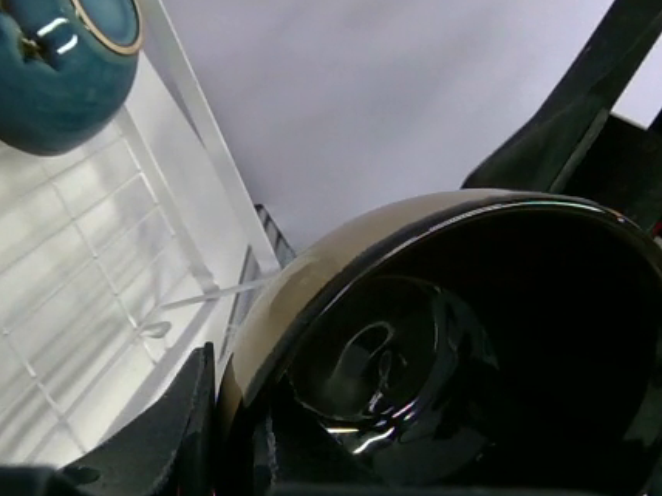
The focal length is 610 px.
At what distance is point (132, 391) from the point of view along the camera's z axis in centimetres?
41.1

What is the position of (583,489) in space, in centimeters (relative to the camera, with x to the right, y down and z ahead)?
(6.6, 6.3, 16.0)

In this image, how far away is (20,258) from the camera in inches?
13.49

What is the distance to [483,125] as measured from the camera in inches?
24.59

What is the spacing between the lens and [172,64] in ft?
1.270

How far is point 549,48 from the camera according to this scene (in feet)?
1.869

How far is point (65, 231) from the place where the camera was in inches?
15.35

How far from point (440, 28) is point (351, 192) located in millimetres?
197

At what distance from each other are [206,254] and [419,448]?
0.414m

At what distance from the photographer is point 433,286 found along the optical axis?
0.174 metres

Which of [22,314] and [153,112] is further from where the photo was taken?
[153,112]

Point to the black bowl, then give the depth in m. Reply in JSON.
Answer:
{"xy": [470, 337], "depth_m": 0.181}

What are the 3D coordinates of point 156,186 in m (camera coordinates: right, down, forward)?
(-0.146, -0.052, 0.500)

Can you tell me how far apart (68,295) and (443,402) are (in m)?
0.282

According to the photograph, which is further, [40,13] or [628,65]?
[40,13]

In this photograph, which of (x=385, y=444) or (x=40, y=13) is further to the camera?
(x=40, y=13)

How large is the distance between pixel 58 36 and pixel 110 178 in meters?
0.183

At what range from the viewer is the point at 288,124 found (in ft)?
2.083
